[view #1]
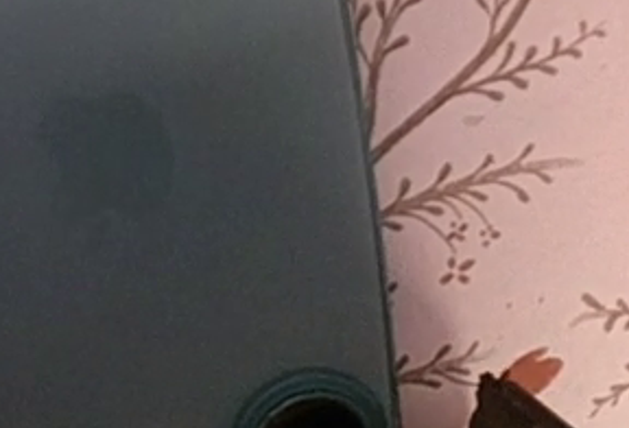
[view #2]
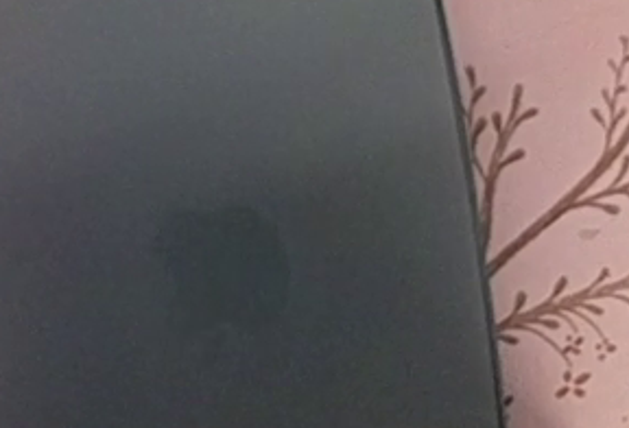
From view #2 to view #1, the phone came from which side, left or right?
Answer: Right
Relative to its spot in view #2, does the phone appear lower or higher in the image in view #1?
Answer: Higher
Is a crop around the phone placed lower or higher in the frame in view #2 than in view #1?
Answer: Lower
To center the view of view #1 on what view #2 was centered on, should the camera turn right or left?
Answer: Left
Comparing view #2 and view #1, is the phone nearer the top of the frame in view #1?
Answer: Yes
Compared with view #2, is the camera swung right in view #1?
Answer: Yes
